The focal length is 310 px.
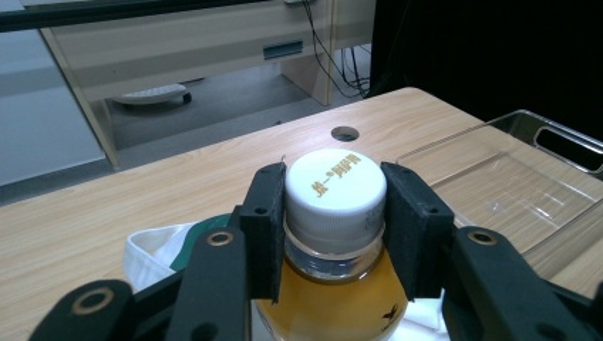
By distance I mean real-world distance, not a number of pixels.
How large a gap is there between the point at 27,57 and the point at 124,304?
141.2 centimetres

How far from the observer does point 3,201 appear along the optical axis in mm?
1215

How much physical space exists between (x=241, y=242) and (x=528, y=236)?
42.1 centimetres

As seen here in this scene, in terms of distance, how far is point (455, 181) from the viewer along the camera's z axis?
17.61 inches

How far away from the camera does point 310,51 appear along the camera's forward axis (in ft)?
5.306

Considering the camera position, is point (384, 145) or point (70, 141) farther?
point (70, 141)

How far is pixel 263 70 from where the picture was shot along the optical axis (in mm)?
2281

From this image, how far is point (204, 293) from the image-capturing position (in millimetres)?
53

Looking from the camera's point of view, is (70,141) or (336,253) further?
(70,141)

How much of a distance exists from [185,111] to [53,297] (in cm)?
162.4

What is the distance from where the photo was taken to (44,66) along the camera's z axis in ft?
3.566

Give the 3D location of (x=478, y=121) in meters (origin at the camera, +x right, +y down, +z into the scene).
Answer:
(0.329, -0.092, 0.573)

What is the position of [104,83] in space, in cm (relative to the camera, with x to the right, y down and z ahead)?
(-79.7, -35.4, 123.6)

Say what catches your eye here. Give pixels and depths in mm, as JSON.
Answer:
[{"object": "cap", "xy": [336, 186], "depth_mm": 86}, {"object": "amber bottle", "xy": [334, 301], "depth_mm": 82}]

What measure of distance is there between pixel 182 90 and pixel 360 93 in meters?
1.070

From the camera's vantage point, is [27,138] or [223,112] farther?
[223,112]

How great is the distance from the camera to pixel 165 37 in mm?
1253

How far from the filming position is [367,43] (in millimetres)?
1756
